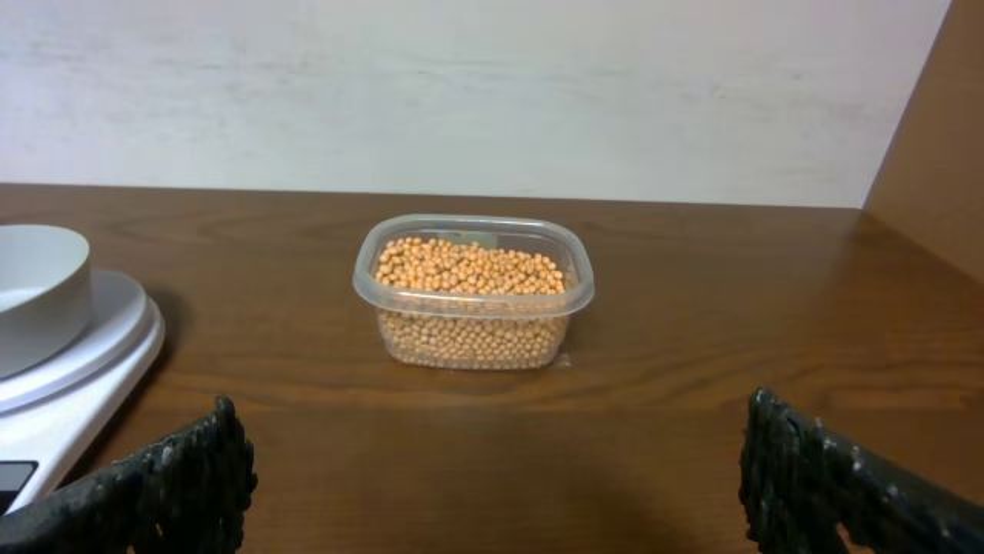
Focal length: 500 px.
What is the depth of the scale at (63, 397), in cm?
25.8
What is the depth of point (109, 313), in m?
0.324
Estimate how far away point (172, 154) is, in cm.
56.9
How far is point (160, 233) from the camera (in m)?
0.514
